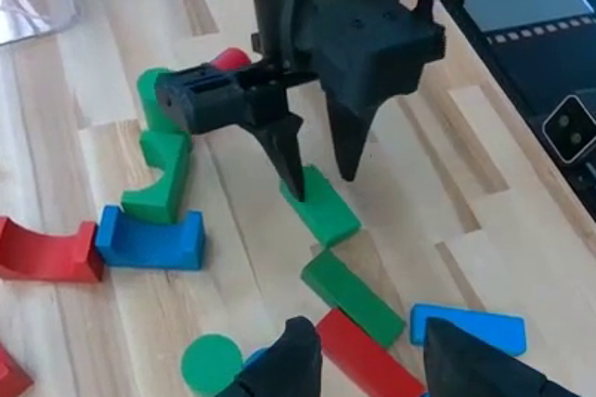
Prompt: A guess about which side of the green bar near (327, 275) the red arch block near (23, 255) is on turned out incorrect. Which side was guessed, left or right?
Response: Right.

Prompt: Suppose the planner mirrors the frame horizontally. Which side, left or right, holds the red arch block near (23, 255)?
Response: Right.

